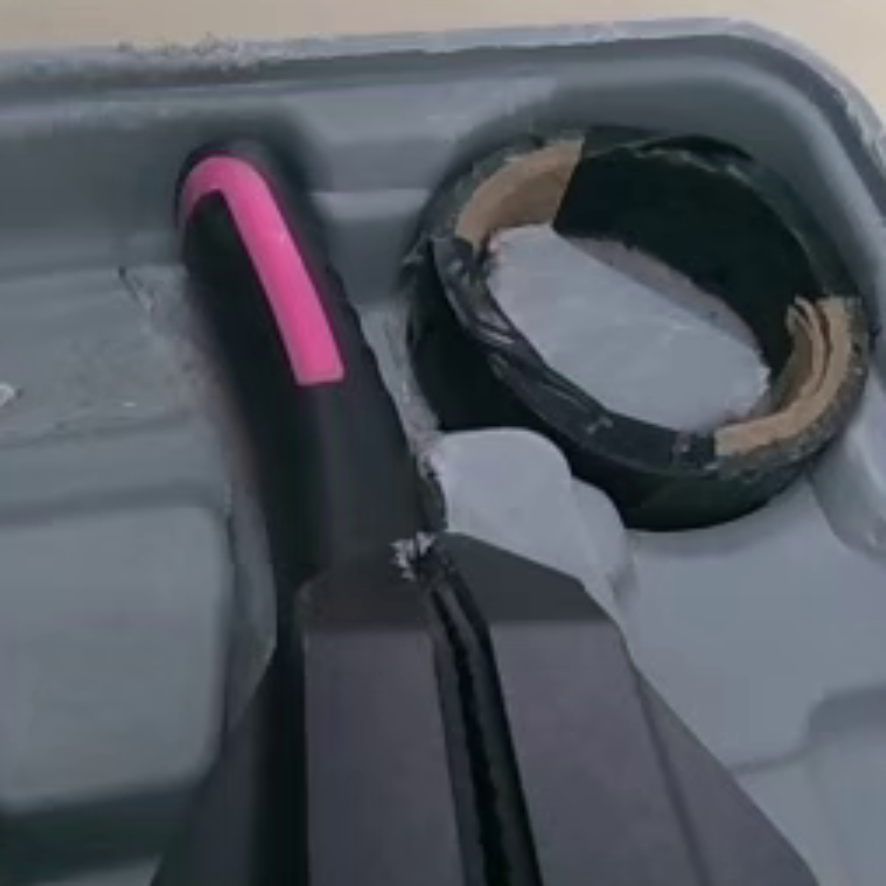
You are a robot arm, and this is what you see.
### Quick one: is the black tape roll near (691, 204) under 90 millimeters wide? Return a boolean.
True

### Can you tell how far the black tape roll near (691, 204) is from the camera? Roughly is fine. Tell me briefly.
143 millimeters.

